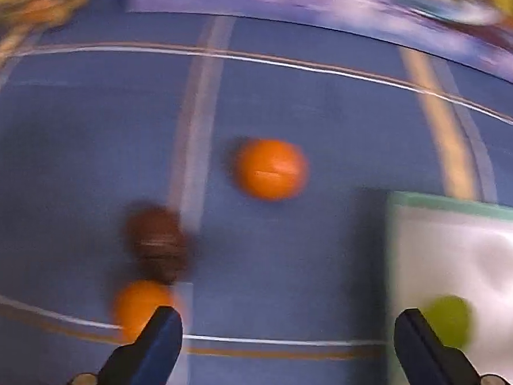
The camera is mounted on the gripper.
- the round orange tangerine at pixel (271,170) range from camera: 0.207 m
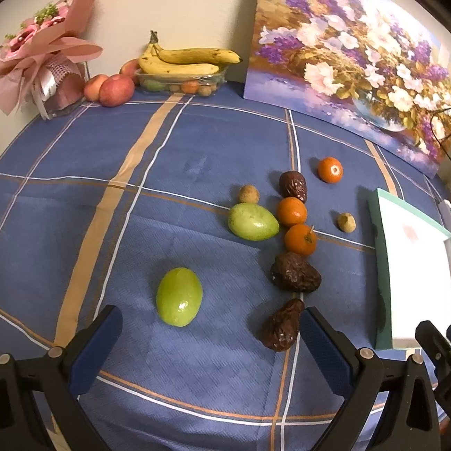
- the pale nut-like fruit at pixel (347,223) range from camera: 0.222 m
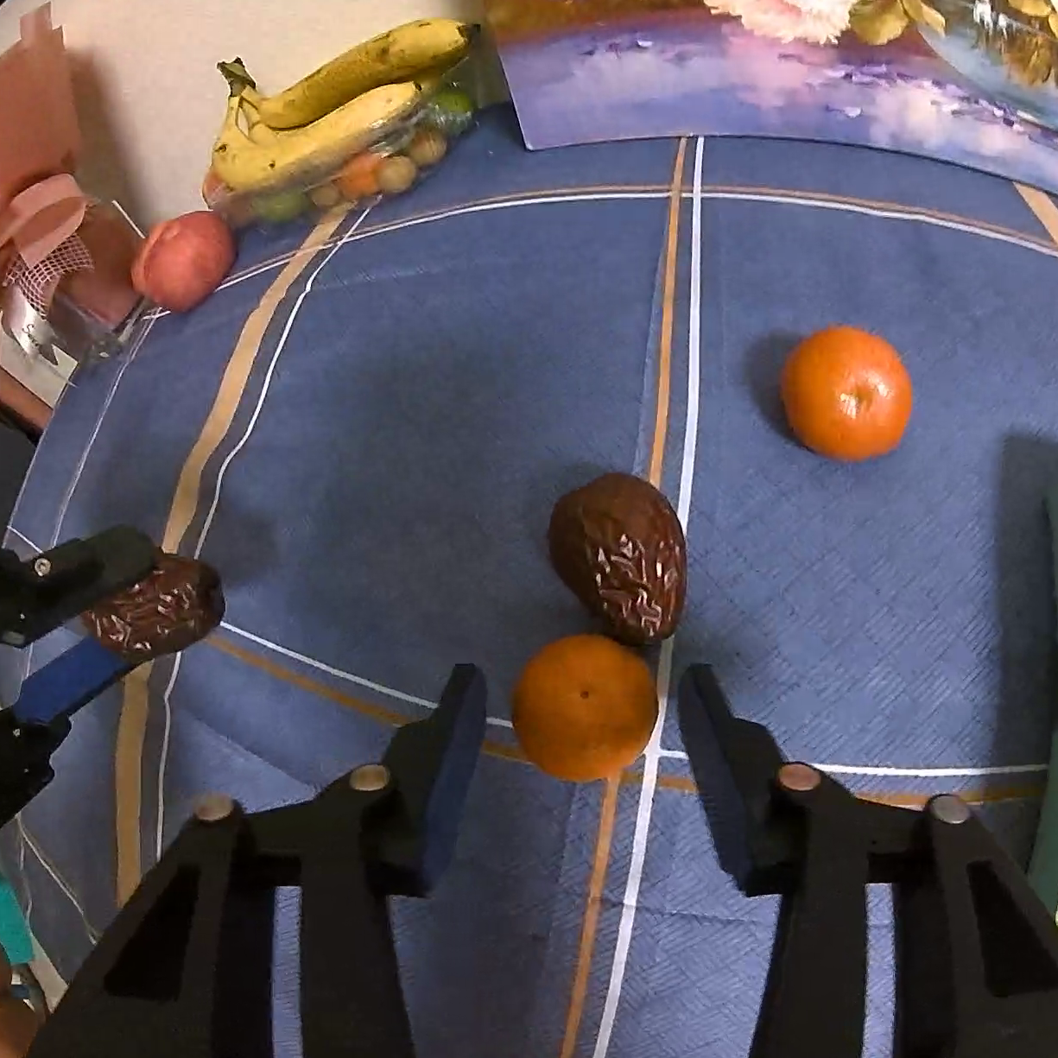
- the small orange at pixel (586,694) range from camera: 0.114 m
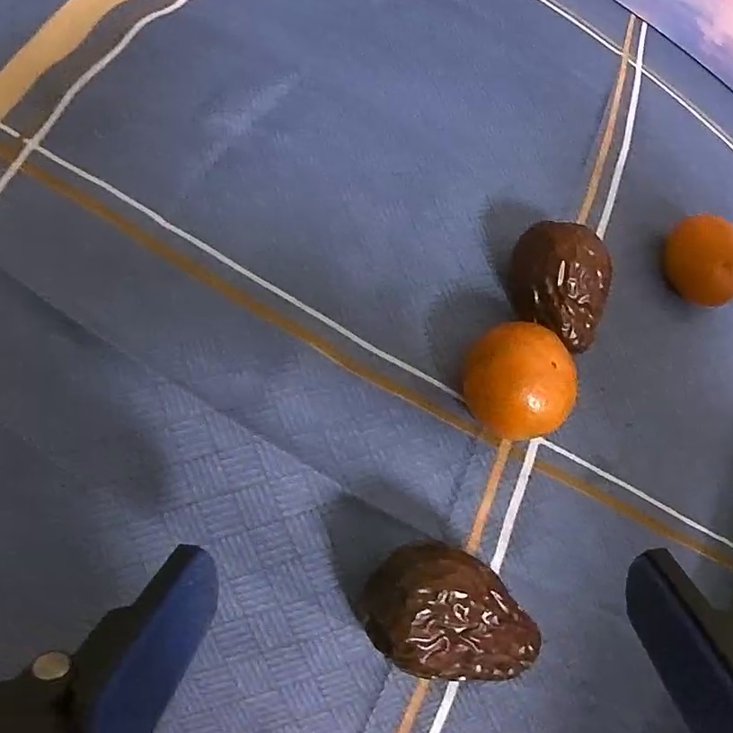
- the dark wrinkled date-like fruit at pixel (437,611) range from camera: 0.125 m
